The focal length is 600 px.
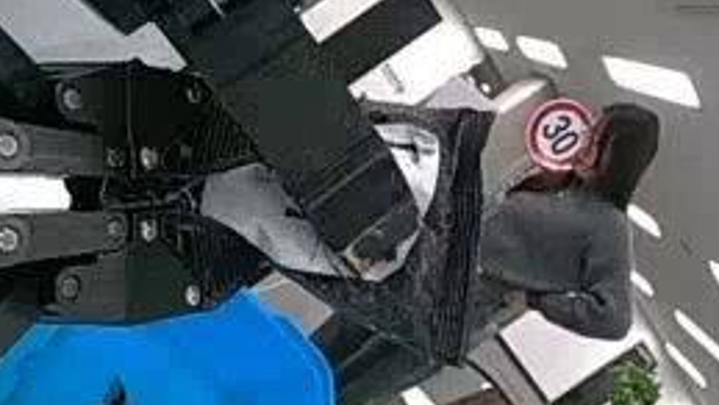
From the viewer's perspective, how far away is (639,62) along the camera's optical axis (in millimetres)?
3898

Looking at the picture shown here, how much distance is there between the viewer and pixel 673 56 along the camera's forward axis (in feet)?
11.375

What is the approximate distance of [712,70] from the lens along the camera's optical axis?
3187 millimetres

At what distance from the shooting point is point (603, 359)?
6.905 metres

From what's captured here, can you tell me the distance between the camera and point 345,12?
21.169 ft

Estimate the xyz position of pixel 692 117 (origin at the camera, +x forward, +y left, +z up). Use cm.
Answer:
(368.3, -219.8, 56.1)

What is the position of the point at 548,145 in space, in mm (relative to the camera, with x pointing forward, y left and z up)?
(3789, -1232, 372)

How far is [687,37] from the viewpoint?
3.231 metres

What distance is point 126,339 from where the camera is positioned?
49.3 cm

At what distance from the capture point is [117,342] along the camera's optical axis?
1.581ft

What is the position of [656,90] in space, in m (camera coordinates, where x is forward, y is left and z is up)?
(3.885, -2.049, 0.780)

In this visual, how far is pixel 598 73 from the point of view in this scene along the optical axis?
15.196 feet
